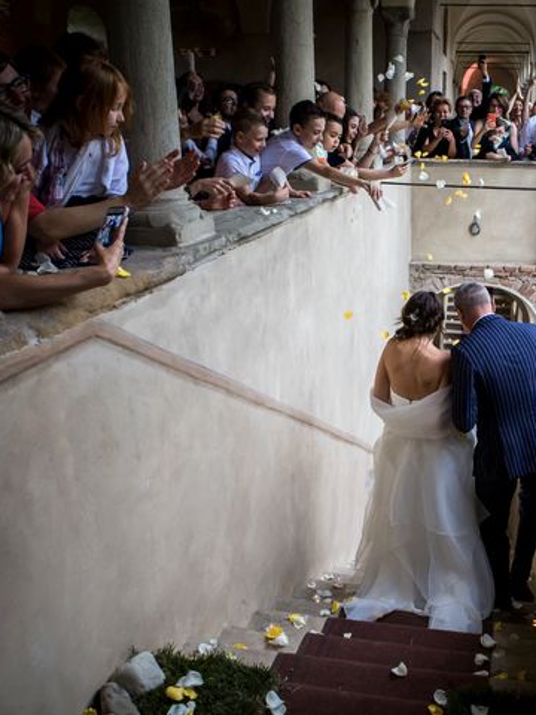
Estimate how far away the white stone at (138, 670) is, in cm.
258.6
